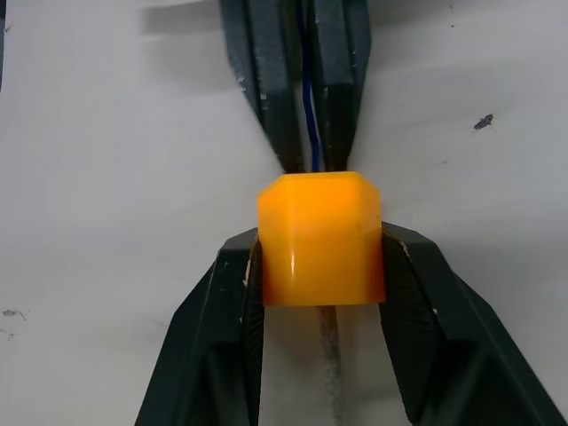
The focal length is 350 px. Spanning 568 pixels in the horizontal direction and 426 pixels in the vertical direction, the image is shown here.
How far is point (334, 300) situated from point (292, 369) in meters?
0.03

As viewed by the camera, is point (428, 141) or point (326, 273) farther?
point (428, 141)

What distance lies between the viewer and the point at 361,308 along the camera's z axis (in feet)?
0.29

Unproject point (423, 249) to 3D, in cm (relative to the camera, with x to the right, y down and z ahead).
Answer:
(2.9, 0.8, 7.2)

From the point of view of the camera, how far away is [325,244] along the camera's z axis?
0.253 feet

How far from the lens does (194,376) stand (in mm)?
56

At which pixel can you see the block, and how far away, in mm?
[319,235], 78 mm

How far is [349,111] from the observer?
0.303ft

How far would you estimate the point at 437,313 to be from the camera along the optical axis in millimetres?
60

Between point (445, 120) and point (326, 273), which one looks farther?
point (445, 120)

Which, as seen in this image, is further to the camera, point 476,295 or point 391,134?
point 391,134

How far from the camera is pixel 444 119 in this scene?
0.11 metres

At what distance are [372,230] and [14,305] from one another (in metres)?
0.11

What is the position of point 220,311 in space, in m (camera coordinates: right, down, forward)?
(-0.012, 0.018, 0.063)

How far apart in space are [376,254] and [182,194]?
0.198 feet

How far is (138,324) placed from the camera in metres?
0.10

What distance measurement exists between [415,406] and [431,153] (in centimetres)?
7.1

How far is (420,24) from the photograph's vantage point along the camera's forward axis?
11.3 centimetres
